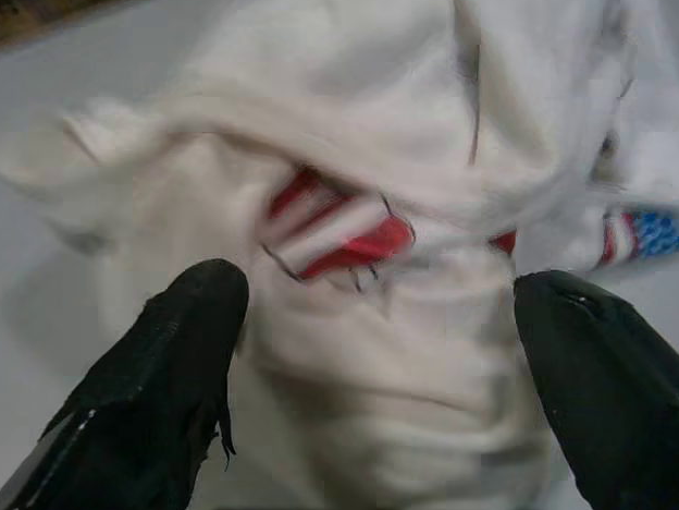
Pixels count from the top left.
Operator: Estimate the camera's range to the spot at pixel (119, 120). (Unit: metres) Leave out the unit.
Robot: 0.144
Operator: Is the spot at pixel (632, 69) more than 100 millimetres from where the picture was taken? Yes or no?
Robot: yes
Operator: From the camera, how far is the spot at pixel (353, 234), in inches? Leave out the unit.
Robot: 4.5
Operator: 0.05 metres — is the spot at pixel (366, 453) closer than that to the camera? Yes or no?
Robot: no
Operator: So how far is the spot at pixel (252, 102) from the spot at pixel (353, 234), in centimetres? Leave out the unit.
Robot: 4.8
